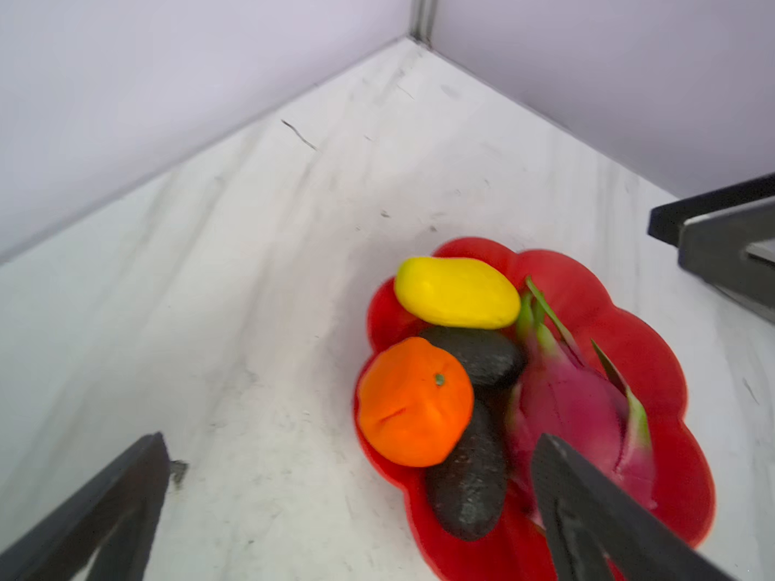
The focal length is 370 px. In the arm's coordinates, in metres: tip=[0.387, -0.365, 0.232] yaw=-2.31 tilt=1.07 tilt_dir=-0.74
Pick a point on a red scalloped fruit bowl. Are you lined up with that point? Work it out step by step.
Red scalloped fruit bowl: pixel (509, 555)
Where the gripper would land if lowered straight down: (351, 501)
Gap right in the image ≈ 0.104 m
Gap up in the image ≈ -0.030 m
Image right, in the arm's axes = (cos(yaw), sin(yaw)) = (cos(-2.31), sin(-2.31)) = (-0.674, -0.739)
Image up, in the arm's axes = (-sin(yaw), cos(yaw)) = (0.739, -0.674)
Move = gap right * image right + gap up * image up = 0.104 * (-0.674, -0.739) + (-0.030) * (0.739, -0.674) = (-0.092, -0.057) m
Target = tip + move = (0.387, -0.365) + (-0.092, -0.057) = (0.295, -0.422) m
Length of the move = sqrt((-0.092)^2 + (-0.057)^2) = 0.108 m
Lined up (within 0.02 m)? 0.108 >= 0.02, so no
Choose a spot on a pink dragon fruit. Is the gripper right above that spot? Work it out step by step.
Pink dragon fruit: pixel (575, 405)
Where the gripper would land if lowered straight down: (351, 501)
Gap right in the image ≈ 0.144 m
Gap up in the image ≈ 0.045 m
Image right, in the arm's axes = (cos(yaw), sin(yaw)) = (cos(-2.31), sin(-2.31)) = (-0.674, -0.739)
Image up, in the arm's axes = (-sin(yaw), cos(yaw)) = (0.739, -0.674)
Move = gap right * image right + gap up * image up = 0.144 * (-0.674, -0.739) + 0.045 * (0.739, -0.674) = (-0.064, -0.137) m
Target = tip + move = (0.387, -0.365) + (-0.064, -0.137) = (0.323, -0.502) m
Length of the move = sqrt((-0.064)^2 + (-0.137)^2) = 0.151 m
Lined up (within 0.02 m)? 0.151 >= 0.02, so no
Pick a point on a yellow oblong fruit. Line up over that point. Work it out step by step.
Yellow oblong fruit: pixel (451, 291)
Where the gripper would land if lowered straight down: (351, 501)
Gap right in the image ≈ 0.076 m
Gap up in the image ≈ 0.125 m
Image right, in the arm's axes = (cos(yaw), sin(yaw)) = (cos(-2.31), sin(-2.31)) = (-0.674, -0.739)
Image up, in the arm's axes = (-sin(yaw), cos(yaw)) = (0.739, -0.674)
Move = gap right * image right + gap up * image up = 0.076 * (-0.674, -0.739) + 0.125 * (0.739, -0.674) = (0.041, -0.140) m
Target = tip + move = (0.387, -0.365) + (0.041, -0.140) = (0.428, -0.505) m
Length of the move = sqrt(0.041^2 + (-0.140)^2) = 0.146 m
Already lined up (within 0.02 m)? 0.146 >= 0.02, so no
